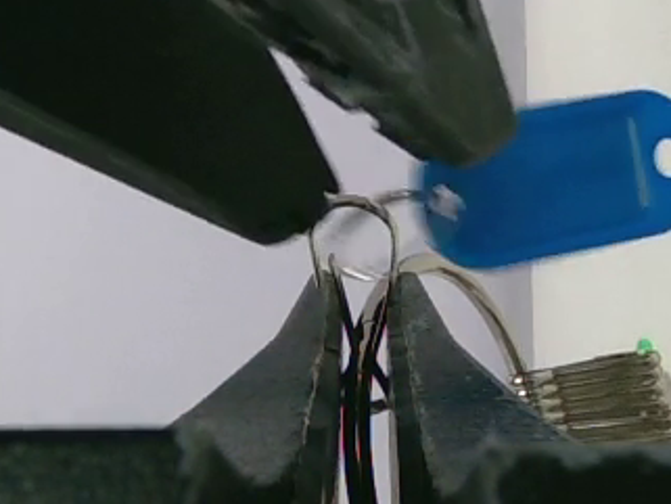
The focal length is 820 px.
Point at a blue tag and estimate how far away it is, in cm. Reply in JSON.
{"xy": [575, 182], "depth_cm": 12.0}
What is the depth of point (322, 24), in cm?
7.2
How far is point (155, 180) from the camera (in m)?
0.094
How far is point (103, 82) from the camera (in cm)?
9.2
